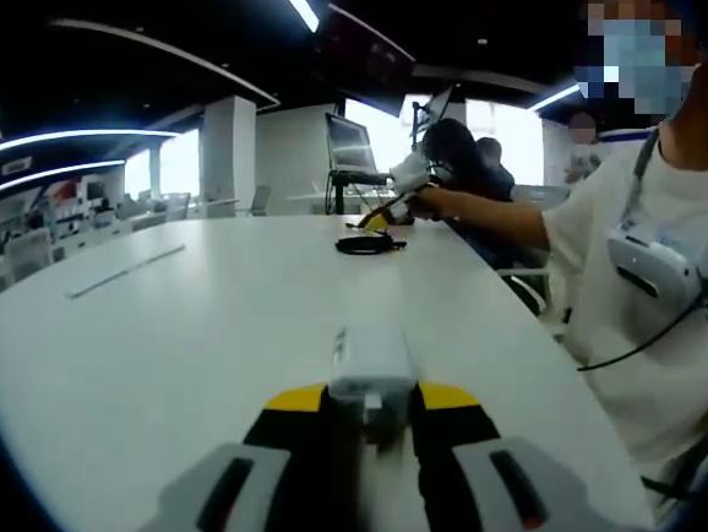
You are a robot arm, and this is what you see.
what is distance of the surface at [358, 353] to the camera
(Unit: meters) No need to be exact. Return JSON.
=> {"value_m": 0.12}
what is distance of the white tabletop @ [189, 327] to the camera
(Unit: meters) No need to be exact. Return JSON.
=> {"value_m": 0.18}
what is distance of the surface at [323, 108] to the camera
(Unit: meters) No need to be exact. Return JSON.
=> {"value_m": 4.24}
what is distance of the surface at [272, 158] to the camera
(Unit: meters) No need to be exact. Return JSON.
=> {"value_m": 4.59}
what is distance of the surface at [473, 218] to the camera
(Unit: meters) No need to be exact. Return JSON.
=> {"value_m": 0.50}
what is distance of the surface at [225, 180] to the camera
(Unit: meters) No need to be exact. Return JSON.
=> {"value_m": 3.79}
